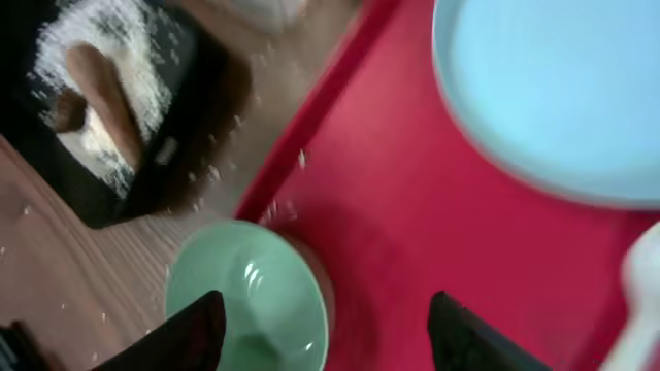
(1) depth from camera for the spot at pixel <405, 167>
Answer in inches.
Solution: ~8.5in
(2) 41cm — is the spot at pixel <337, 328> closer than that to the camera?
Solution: yep
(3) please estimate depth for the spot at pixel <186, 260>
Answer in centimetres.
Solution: ~22.1cm
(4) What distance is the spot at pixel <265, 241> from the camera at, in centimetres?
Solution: ~23.3cm
